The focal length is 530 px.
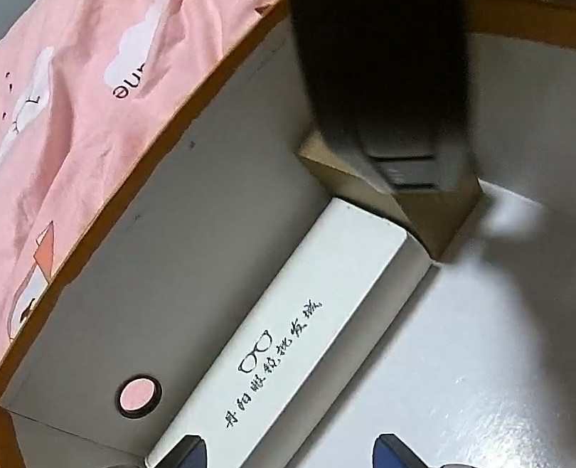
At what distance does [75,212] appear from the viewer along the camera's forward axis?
1.282ft

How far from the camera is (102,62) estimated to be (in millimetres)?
500

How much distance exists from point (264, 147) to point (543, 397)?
164 millimetres

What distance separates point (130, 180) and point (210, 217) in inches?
1.72

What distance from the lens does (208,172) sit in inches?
9.34

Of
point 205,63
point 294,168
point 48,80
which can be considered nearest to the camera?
point 294,168

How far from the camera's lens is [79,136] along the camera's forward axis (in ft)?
1.577

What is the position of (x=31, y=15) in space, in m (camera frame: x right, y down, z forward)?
(-0.463, -0.422, 0.847)

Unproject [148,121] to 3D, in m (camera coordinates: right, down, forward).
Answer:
(-0.110, -0.093, 0.412)

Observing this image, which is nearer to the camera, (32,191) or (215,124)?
(215,124)

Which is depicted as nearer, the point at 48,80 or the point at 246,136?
the point at 246,136

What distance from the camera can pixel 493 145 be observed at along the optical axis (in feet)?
0.672

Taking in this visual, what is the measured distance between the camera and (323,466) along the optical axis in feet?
0.718

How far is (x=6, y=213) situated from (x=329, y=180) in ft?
1.125

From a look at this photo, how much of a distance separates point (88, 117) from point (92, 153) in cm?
7.7

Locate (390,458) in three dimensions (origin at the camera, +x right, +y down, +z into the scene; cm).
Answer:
(2.6, 5.5, 12.3)

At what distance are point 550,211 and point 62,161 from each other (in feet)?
1.373

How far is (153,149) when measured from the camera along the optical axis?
22.0cm

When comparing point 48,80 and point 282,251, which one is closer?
point 282,251

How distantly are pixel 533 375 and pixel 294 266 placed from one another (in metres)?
0.119

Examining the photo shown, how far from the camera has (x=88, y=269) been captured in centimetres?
21.9

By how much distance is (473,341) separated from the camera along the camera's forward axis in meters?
0.212

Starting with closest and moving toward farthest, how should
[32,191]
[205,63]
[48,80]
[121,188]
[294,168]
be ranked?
[121,188] → [294,168] → [205,63] → [32,191] → [48,80]
